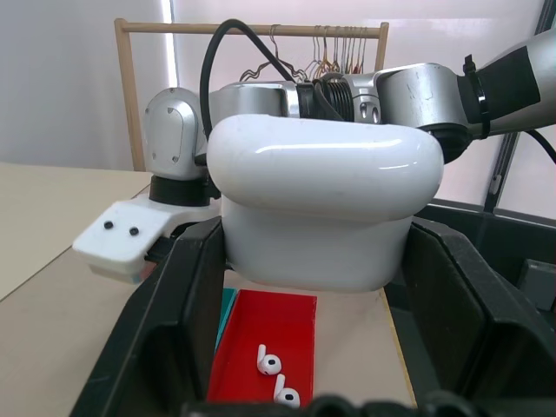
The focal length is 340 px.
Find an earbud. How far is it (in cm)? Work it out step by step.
Position in the image: (269, 365)
Endpoints: (257, 359), (280, 359)
Apparent span = 280 - 257 = 23 px
Physical span ≈ 1.8 cm
Depth = focal length * physical span / apparent span = 340 * 1.8 / 23 = 26.6 cm
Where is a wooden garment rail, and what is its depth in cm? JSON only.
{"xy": [124, 28], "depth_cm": 85.2}
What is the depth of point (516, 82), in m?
0.245
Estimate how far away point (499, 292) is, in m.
0.063
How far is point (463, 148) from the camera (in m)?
0.269
